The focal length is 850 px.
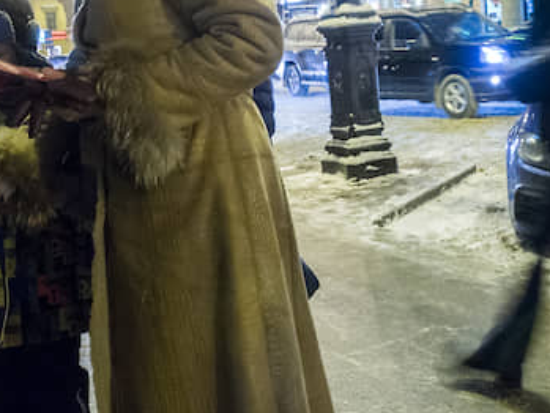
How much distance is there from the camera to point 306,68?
60.4ft

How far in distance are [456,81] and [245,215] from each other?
1169 cm

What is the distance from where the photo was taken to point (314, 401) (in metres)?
2.07

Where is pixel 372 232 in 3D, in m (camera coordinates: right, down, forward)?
(0.72, 0.19, 6.32)

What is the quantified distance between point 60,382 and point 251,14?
113cm

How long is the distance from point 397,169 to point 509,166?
319cm

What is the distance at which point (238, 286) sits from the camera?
1.84 metres

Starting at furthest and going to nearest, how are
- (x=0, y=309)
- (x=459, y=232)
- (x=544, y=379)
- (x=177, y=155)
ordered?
1. (x=459, y=232)
2. (x=544, y=379)
3. (x=0, y=309)
4. (x=177, y=155)

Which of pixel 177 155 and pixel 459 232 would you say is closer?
pixel 177 155

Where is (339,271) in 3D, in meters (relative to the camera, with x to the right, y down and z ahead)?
(0.41, 0.41, 5.38)

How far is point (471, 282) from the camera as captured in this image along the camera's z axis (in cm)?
495

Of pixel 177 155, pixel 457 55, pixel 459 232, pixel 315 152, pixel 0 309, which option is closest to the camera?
pixel 177 155

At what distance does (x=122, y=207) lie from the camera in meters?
1.86

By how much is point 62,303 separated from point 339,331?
7.80ft

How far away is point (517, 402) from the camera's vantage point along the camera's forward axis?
340 cm

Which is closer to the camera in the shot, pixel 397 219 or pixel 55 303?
pixel 55 303

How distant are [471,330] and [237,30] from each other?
288 cm

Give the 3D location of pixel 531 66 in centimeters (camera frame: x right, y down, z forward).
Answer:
(100, -54, 326)

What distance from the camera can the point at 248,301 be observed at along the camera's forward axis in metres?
1.85

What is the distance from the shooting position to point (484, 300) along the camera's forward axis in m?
4.63

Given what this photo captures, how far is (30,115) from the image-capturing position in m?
1.81

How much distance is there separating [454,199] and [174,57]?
18.7ft

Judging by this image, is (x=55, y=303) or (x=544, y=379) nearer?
(x=55, y=303)
